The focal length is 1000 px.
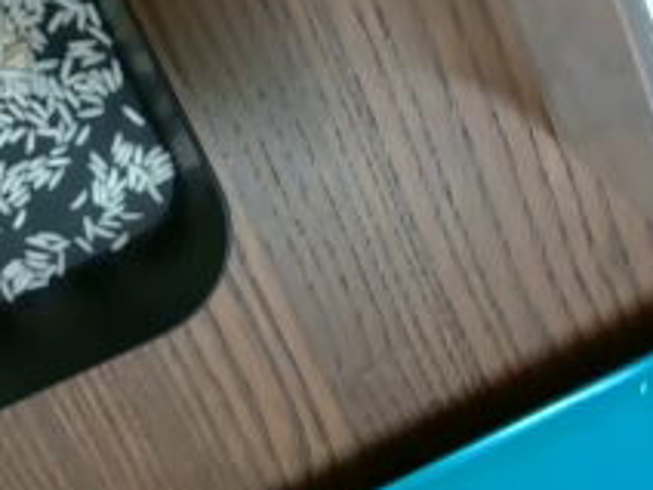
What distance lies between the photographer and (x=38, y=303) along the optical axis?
0.252 metres

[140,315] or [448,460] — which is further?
[448,460]

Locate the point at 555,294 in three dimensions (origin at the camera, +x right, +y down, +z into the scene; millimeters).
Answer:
(61, 13, 287)

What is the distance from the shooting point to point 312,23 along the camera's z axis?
249 millimetres

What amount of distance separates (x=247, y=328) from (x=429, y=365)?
0.052m

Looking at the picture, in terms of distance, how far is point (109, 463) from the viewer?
0.278 metres

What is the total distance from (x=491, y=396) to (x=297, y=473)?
5.9 centimetres

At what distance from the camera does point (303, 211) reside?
26.5 centimetres

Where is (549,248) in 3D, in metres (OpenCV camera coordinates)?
(0.058, 0.001, 0.282)

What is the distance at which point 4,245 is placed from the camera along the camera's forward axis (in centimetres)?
24.7

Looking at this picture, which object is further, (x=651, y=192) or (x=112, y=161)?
(x=651, y=192)

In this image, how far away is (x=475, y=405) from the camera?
29.4cm

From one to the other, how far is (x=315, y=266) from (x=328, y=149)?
3.2 cm

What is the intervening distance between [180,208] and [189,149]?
0.62 inches

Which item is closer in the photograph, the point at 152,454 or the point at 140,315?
the point at 140,315

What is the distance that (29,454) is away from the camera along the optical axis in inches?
10.73

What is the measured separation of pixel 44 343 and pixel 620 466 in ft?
0.552

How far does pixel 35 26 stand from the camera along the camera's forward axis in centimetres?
23.1

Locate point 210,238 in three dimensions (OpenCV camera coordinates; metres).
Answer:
(-0.029, -0.002, 0.249)

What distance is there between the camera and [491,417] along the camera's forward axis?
0.297 m

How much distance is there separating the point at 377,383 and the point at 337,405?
0.013m
